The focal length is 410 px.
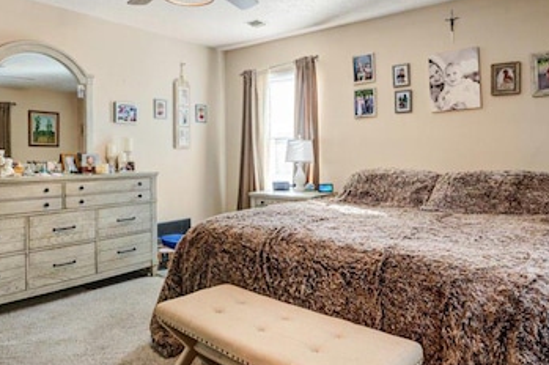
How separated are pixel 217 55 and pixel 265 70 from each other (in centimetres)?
79

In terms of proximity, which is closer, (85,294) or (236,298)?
(236,298)

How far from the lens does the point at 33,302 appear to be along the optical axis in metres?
3.45

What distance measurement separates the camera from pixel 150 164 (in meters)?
4.67

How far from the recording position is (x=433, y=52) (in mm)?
3759

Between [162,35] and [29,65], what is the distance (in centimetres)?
152

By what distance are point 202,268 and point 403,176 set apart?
1.94m

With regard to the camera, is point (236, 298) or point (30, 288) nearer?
point (236, 298)

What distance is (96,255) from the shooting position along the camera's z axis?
12.2 ft

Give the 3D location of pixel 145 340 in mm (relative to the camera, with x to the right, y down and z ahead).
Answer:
(-822, 985, 2774)

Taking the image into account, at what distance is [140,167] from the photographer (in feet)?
15.1

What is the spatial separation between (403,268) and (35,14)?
12.3 ft

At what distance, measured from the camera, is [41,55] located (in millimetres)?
3665

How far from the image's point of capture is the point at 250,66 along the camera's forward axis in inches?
203

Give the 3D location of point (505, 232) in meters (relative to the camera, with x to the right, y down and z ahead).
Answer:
(1.25, 0.25, 2.26)

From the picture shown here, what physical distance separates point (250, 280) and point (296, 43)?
329 cm

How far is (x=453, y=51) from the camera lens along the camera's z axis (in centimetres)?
364

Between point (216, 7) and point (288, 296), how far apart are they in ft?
9.13

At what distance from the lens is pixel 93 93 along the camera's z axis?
160 inches

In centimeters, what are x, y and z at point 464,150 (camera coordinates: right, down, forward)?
(171, -31, 367)

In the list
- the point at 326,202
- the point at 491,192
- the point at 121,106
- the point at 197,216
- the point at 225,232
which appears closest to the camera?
the point at 225,232

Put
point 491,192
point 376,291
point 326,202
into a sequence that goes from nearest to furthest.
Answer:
point 376,291 < point 491,192 < point 326,202

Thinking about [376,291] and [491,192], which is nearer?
[376,291]
